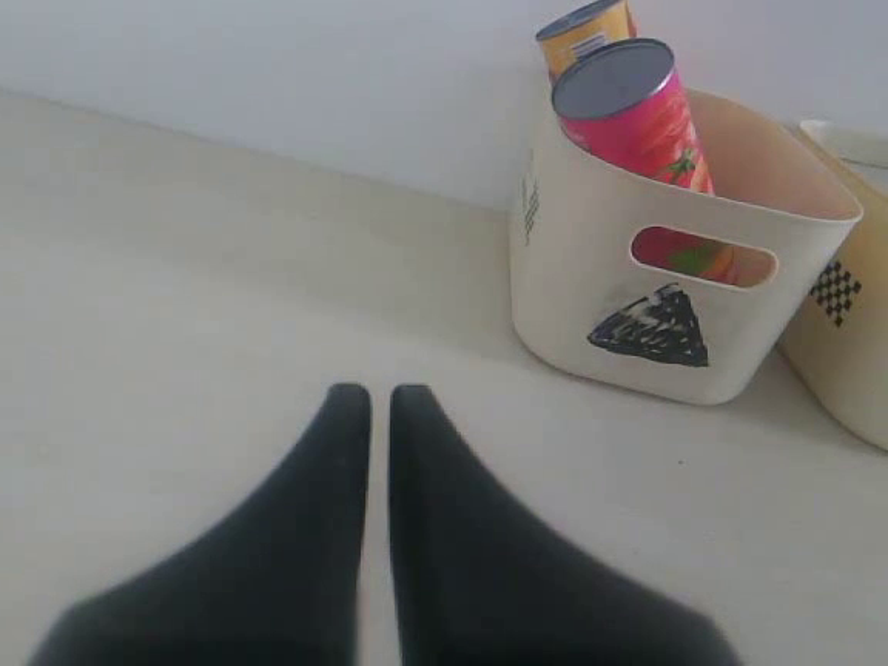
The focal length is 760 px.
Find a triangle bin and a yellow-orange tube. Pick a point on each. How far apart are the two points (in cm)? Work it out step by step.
Triangle bin: at (672, 296), depth ≈ 40.8 cm
Yellow-orange tube: at (581, 31), depth ≈ 44.3 cm
Gap across the image ≈ 15.8 cm
Depth gap = 44.3 - 40.8 = 3.5 cm
Distance = √(gap across the image² + depth gap²) = √(15.8² + 3.5²) = 16.2 cm
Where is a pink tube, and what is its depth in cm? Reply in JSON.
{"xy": [642, 113], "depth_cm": 37.5}
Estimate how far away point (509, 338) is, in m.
0.499
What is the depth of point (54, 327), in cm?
42.1
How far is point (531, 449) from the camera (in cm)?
40.9
